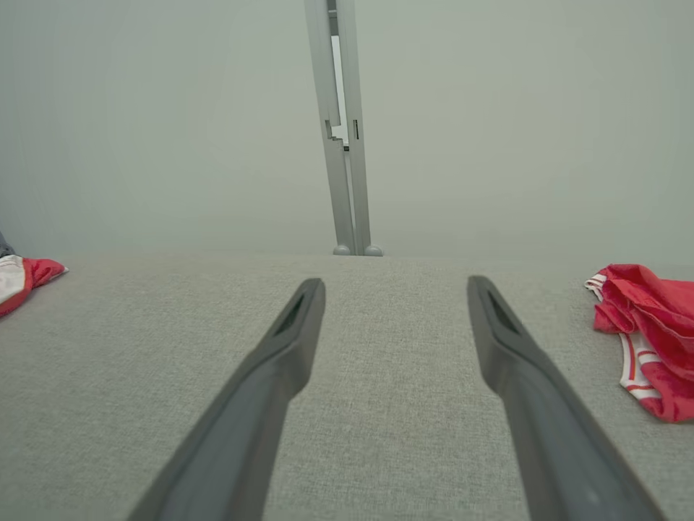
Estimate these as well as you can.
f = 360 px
1. How far into the scene is pixel (691, 181), counting from the camera? Measure in mm. Return JSON.
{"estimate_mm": 569}
2. closer one? pixel (420, 378) / pixel (21, 168)
Return JSON.
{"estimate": "pixel (420, 378)"}
3. Could you estimate how far pixel (345, 94) is from the camera? Measure in mm. Return JSON.
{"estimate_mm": 658}
4. pixel (134, 413) or pixel (400, 461) nearer to camera
Return JSON.
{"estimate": "pixel (400, 461)"}
5. How far off is pixel (13, 215) from whoever took this picture? Measure in mm. Return JSON.
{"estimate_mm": 996}
